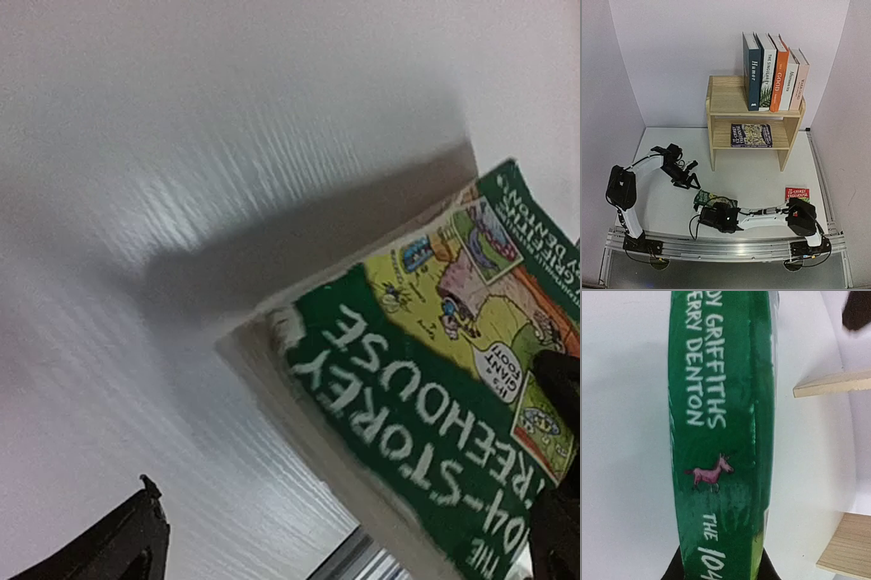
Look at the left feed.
<question>how far forward must the claw go to be level with the green book at (440, 369)
[meters]</question>
<answer>0.069 m.</answer>
<question>How far left/right must the TCP travel to sit in line with the green book at (440, 369), in meters?</question>
<answer>Right 0.033 m.</answer>
